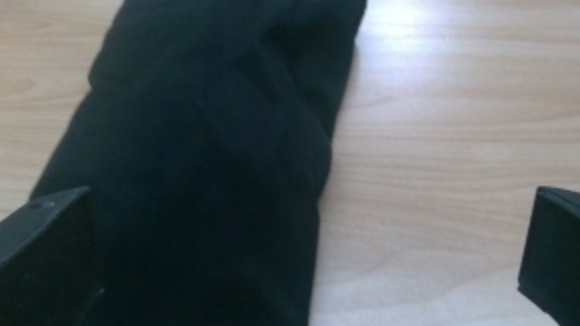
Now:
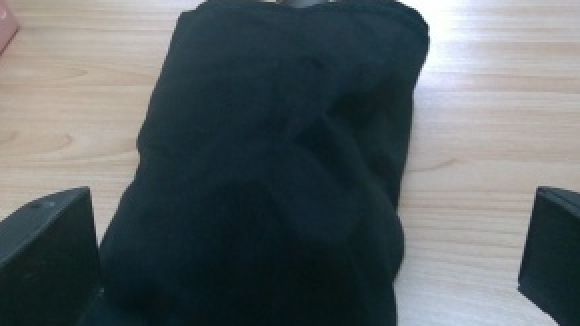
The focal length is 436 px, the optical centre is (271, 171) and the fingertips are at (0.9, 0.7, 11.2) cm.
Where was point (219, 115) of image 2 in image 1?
[162, 43]
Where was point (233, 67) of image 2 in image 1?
[179, 4]
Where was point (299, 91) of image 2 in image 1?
[236, 21]
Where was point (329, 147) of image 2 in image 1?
[260, 69]
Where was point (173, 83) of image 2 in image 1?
[126, 19]
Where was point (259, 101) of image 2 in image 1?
[199, 30]
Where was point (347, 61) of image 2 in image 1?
out of view
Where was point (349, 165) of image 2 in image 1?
[278, 86]
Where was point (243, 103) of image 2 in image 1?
[184, 32]
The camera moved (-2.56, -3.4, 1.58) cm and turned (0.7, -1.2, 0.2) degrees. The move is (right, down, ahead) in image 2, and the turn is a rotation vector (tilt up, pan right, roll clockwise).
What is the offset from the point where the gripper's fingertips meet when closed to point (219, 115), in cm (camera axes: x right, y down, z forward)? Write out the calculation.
Match in image 1: (162, 43)
Lens distortion: small
Corrected for the turn = (162, 43) rotated by (-0.7, 1.2, -0.2) degrees = (172, 50)
Parallax in y = 50 − 115 = -65 px
Pixels from centre = 50 − 171 = -121 px
Depth = (focal length × move down − pixels from centre × move ahead) / parallax = (436 × (-3.4) − (-121) × 1.58) / (-65) = (-1482.4 − (-191.18)) / (-65) = -1291.22 / (-65) = 19.9 cm
Right of the camera = (x − centre x) × depth / focal length = (219 − 271) × 19.9 / 436 = -2.4 cm
Down from the camera = (y − centre y) × depth / focal length = (115 − 171) × 19.9 / 436 = -2.6 cm
From the fingertips = (right, down, depth) − fingertips = (-2.4, -2.6, 19.9) − (0.9, 0.7, 11.2) = (-3.3, -3.3, 8.7) cm
Would closing now pinch that exact spot? no
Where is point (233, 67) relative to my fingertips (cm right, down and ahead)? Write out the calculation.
Match in image 1: (179, 4)
Lens distortion: small
Corrected for the turn = (179, 4) rotated by (-0.7, 1.2, -0.2) degrees = (188, 11)
Parallax in y = 11 − 67 = -56 px
Pixels from centre = 11 − 171 = -160 px
Depth = (focal length × move down − pixels from centre × move ahead) / parallax = (436 × (-3.4) − (-160) × 1.58) / (-56) = (-1482.4 − (-252.8)) / (-56) = -1229.6 / (-56) = 22.0 cm
Right of the camera = (x − centre x) × depth / focal length = (233 − 271) × 22.0 / 436 = -1.9 cm
Down from the camera = (y − centre y) × depth / focal length = (67 − 171) × 22.0 / 436 = -5.2 cm
From the fingertips = (right, down, depth) − fingertips = (-1.9, -5.2, 22.0) − (0.9, 0.7, 11.2) = (-2.8, -5.9, 10.8) cm
Would closing now pinch that exact spot? no
